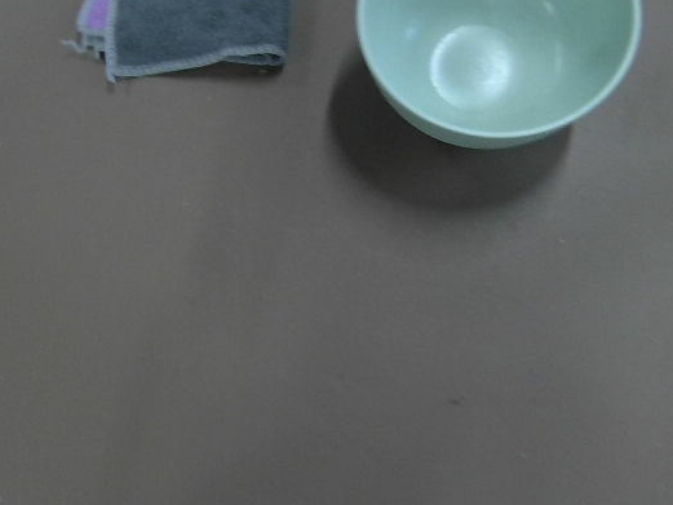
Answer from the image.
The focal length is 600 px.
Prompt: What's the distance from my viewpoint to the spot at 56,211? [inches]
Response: Looks like 13.4 inches.

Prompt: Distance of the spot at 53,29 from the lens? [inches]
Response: Around 14.6 inches.

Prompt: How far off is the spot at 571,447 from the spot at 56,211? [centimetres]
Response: About 30.5 centimetres apart.

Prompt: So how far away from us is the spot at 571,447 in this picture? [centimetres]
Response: I'd estimate 29.3 centimetres.

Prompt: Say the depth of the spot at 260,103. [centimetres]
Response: About 34.8 centimetres.

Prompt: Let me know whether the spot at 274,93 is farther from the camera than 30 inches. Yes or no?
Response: no

